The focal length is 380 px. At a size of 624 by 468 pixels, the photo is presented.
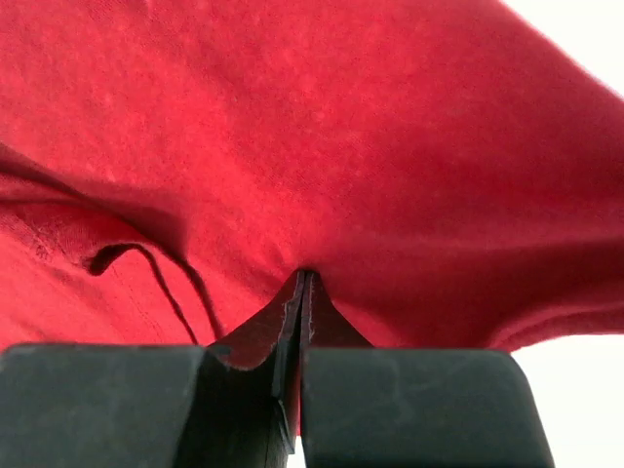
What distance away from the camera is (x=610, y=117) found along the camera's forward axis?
0.086m

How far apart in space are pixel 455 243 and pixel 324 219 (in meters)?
0.042

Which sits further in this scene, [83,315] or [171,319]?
[83,315]

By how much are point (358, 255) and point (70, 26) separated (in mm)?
107

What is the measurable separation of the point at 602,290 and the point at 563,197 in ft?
0.120

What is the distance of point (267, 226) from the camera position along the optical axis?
0.440ft

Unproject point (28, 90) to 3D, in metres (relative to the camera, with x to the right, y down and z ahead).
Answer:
(-0.093, -0.045, 0.121)

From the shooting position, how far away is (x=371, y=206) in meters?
0.117

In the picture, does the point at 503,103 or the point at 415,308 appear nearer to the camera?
the point at 503,103

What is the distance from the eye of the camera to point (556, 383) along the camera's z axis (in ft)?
0.511

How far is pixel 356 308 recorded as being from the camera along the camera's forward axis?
148 mm

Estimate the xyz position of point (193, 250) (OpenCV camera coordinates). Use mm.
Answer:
(-50, 7, 151)

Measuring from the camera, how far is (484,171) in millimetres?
102

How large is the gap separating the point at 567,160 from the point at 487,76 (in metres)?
0.030

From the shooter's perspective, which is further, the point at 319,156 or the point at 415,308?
the point at 415,308

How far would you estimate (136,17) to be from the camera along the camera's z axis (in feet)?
0.321

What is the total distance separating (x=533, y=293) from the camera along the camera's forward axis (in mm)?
122

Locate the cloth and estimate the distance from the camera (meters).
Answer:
(341, 146), 0.108 meters
